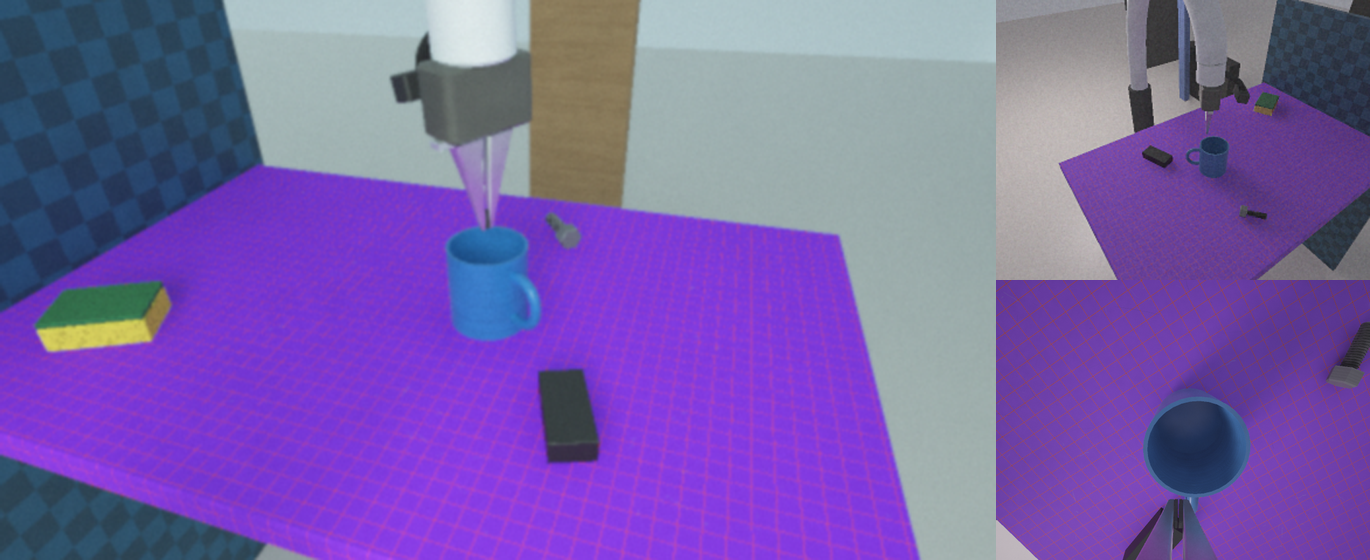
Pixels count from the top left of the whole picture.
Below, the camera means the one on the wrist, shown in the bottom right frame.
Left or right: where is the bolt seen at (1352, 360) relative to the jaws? Right.
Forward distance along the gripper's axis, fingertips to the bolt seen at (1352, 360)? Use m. Around 0.100m.
